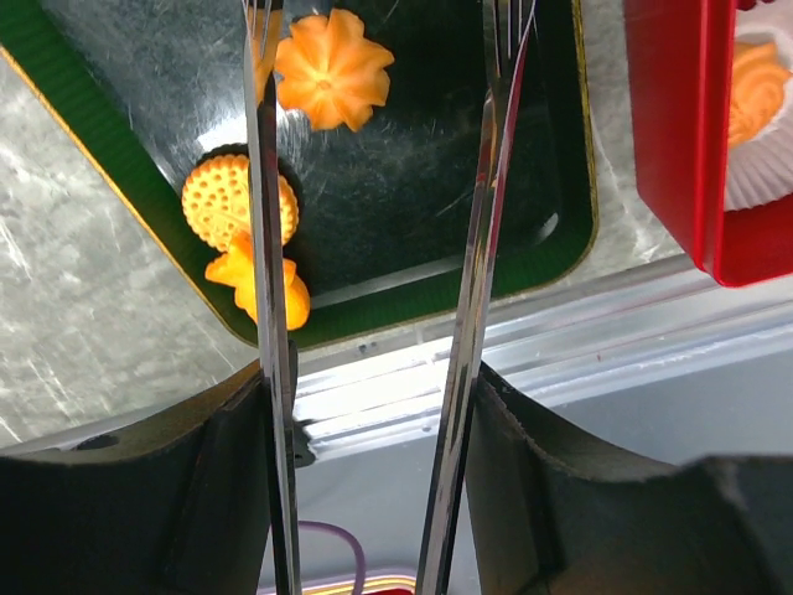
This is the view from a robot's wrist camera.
Horizontal side of the orange cookie at 216,197 where the fingertips appear: right
Carrying the dark green tray at 384,192 to the orange cookie at 216,197 means a horizontal move to the left in the frame.
Looking at the gripper, you'd find the red tray at 678,37 off to the right in this shot.
toward the red tray at 678,37, the camera-relative depth direction for the dark green tray at 384,192: closer
The vertical direction in the picture that takes the red tray at 678,37 to the dark green tray at 384,192 is down.
In image terms, the vertical direction the red tray at 678,37 must move to reach the orange cookie at 216,197 is down.
